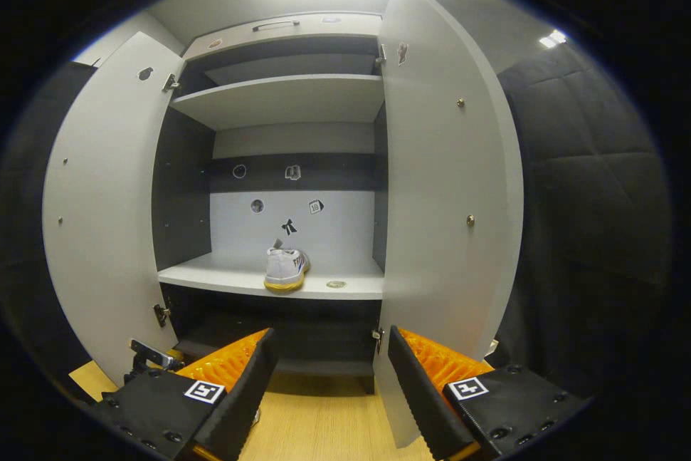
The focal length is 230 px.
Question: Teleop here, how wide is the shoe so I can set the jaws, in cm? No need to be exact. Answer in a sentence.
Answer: That'd be about 7 cm.

